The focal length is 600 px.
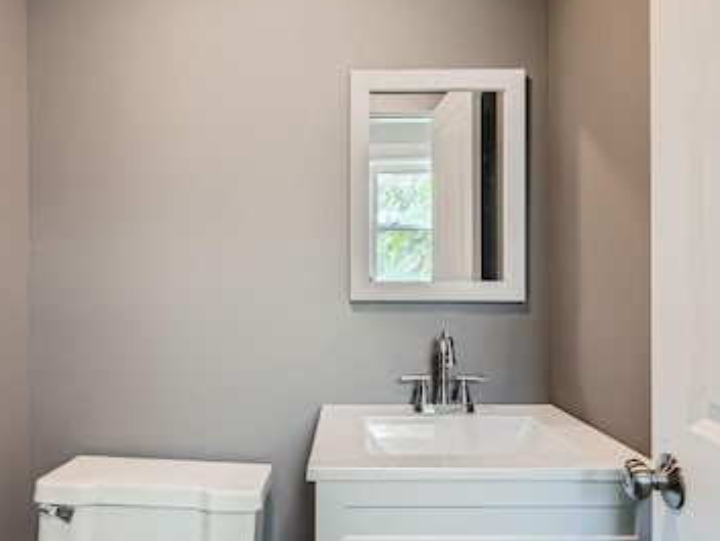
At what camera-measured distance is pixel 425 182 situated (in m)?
1.69

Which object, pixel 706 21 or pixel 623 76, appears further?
pixel 623 76

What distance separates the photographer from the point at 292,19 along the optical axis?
66.6 inches

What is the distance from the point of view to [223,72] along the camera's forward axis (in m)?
1.69

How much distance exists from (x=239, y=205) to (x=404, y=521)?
0.96 m

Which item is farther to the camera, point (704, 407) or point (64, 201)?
point (64, 201)

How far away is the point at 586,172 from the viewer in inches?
58.1

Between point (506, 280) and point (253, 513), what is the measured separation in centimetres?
91

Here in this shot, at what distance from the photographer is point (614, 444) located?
1302mm

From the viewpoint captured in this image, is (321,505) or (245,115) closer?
(321,505)

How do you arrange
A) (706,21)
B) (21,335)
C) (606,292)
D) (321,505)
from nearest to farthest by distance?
1. (706,21)
2. (321,505)
3. (606,292)
4. (21,335)

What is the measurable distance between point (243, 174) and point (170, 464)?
0.81 metres

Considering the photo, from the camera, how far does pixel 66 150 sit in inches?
66.1

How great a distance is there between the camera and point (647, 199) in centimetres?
120

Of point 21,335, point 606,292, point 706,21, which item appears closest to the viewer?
point 706,21

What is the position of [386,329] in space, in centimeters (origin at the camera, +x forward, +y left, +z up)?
(170, -8, -17)

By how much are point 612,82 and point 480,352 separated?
776 mm

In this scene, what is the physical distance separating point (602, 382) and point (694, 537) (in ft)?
2.23

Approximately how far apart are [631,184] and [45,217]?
1513mm

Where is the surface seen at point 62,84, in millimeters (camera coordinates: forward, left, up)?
(1679, 837, 521)

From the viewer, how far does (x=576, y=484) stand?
44.6 inches

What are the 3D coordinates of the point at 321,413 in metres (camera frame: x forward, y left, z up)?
(1.65, 0.11, -0.40)

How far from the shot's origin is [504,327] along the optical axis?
171cm
